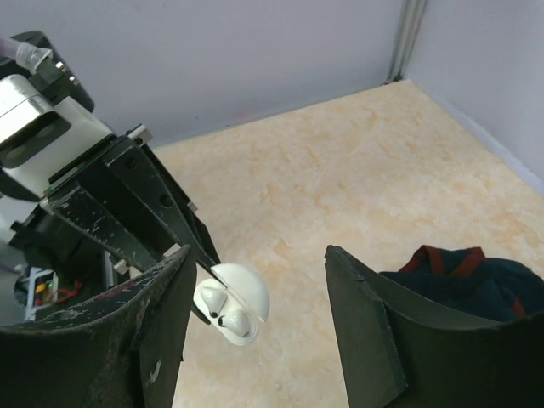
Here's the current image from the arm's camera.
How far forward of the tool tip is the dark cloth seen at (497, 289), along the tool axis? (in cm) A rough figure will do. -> 10 centimeters
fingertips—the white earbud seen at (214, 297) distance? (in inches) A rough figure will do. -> 3 inches
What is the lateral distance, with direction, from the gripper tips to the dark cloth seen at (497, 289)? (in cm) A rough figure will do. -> right: 29 centimeters
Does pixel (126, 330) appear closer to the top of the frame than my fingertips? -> no
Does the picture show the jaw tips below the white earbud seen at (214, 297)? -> no
